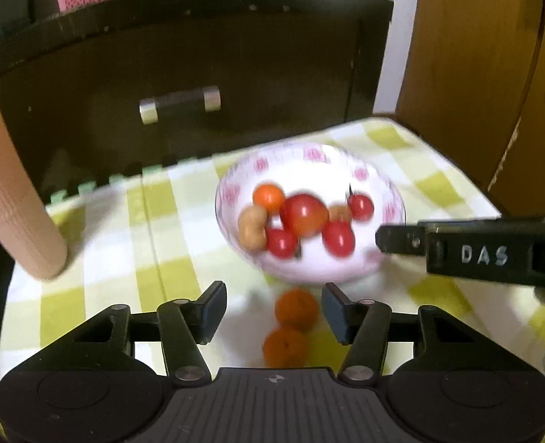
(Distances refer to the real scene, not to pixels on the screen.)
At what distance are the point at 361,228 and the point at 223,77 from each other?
224 mm

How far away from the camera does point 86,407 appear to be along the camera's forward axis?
4.2cm

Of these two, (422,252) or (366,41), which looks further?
(366,41)

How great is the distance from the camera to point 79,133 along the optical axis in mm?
269

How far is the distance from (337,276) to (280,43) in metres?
0.26

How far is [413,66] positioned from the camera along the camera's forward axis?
76.7 cm

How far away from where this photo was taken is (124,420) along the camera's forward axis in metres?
0.04

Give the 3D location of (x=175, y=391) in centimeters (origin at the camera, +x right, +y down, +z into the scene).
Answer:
(-2.3, 3.9, 5.5)

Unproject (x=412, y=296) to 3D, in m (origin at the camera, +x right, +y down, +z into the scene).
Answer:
(0.128, 0.069, 0.237)

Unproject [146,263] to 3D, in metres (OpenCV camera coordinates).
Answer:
(-0.119, 0.039, 0.251)

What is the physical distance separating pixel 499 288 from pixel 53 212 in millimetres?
529

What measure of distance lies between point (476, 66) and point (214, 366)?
0.87m

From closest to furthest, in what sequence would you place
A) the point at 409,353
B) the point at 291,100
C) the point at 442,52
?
the point at 409,353 < the point at 291,100 < the point at 442,52

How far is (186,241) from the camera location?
27.1 cm

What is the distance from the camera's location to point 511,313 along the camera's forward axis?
213mm

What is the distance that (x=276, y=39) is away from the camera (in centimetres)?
28.0

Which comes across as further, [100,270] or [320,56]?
[320,56]

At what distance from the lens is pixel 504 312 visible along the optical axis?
0.21m

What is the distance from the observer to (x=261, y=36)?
10.72 inches

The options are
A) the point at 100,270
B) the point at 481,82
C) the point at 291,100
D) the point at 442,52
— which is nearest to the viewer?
the point at 100,270

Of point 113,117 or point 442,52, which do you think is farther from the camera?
point 442,52

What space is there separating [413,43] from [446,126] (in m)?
0.30

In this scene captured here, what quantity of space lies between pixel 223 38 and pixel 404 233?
0.26 meters
